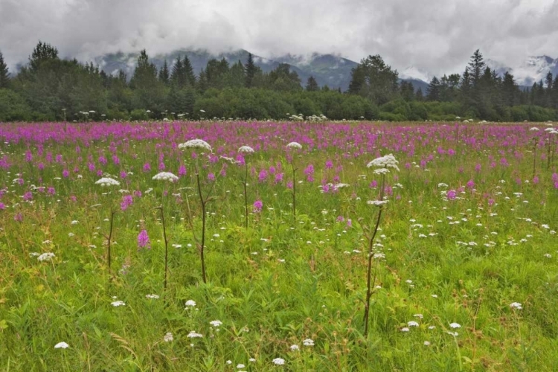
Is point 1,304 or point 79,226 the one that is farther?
point 79,226

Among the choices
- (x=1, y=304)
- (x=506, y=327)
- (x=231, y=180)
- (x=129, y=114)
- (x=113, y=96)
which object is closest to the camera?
(x=506, y=327)

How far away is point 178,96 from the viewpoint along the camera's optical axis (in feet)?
135

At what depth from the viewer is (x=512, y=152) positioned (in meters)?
13.4

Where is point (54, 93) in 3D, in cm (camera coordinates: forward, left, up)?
(4444, 2678, 1106)

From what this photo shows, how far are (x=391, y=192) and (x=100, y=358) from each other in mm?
6062

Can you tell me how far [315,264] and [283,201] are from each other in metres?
3.01

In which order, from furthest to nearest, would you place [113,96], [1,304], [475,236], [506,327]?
[113,96] > [475,236] > [1,304] > [506,327]

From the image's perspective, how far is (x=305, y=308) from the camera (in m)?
3.62

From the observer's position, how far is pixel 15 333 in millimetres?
3535

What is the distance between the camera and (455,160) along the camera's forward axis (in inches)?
463

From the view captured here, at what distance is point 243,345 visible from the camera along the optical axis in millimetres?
3133

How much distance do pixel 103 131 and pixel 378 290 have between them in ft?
45.9

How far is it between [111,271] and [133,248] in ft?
3.74

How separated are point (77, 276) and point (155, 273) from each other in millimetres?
931

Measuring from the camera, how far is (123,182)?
28.2 feet

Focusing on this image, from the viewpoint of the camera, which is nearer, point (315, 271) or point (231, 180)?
point (315, 271)

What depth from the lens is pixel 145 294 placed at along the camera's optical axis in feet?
13.8

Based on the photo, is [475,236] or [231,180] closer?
[475,236]

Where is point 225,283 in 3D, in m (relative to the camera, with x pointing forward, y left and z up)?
(4.63, 0.67, -1.21)

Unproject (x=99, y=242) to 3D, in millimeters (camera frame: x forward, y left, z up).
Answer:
(5629, 2717, -849)

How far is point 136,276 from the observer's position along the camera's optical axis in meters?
4.32

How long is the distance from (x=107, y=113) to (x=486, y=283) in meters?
33.2
